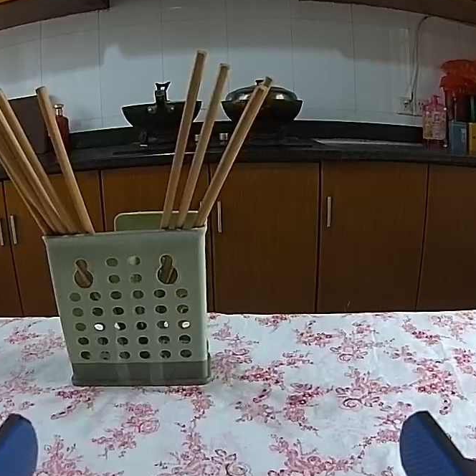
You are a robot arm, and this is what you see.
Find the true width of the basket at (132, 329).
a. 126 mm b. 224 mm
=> a. 126 mm
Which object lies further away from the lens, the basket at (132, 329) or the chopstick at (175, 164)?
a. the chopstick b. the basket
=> b. the basket
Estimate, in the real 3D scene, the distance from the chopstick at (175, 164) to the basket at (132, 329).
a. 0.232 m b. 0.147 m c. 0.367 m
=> b. 0.147 m
